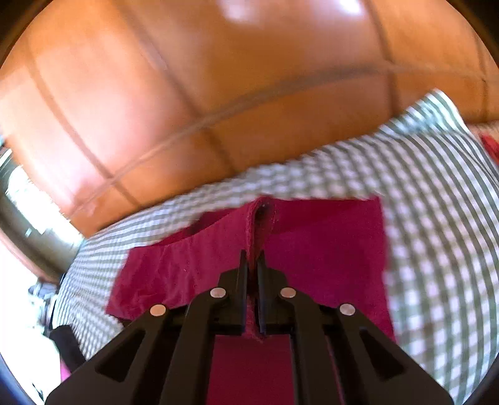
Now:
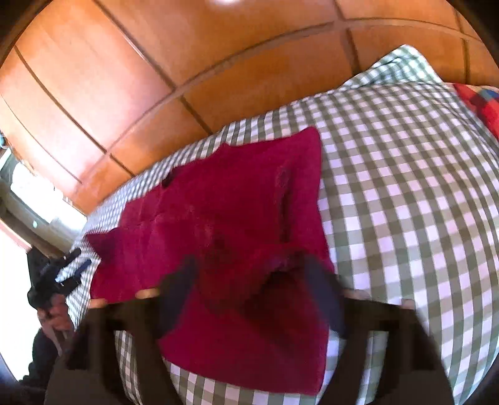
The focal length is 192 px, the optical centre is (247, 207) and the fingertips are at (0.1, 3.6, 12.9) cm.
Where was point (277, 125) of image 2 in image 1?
[323, 178]
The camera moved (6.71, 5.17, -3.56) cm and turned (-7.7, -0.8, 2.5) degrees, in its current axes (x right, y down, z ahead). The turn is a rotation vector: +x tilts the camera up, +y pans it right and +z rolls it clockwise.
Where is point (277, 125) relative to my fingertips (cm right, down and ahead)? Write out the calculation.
Match in image 1: (323, 178)
Lens distortion: small
Without the rotation = (323, 178) rotated by (7.7, 0.8, -2.5) degrees = (327, 147)
Disparity in x = 327 - 277 = 50 px
Pixels from centre = 327 - 247 = 80 px
Depth = (focal length * move right - pixels from centre * move ahead) / disparity = (192 * 6.71 - 80 * (-3.56)) / 50 = (1288.32 - (-284.8)) / 50 = 1573.12 / 50 = 31.5 cm
Right of the camera ≈ 5.4 cm
Down from the camera ≈ -14.6 cm
Offset = (right, down, depth) - fingertips = (5.4, -14.6, 31.5) - (0.1, 3.6, 12.9) = (5.3, -18.2, 18.6) cm
Between the fingers? no
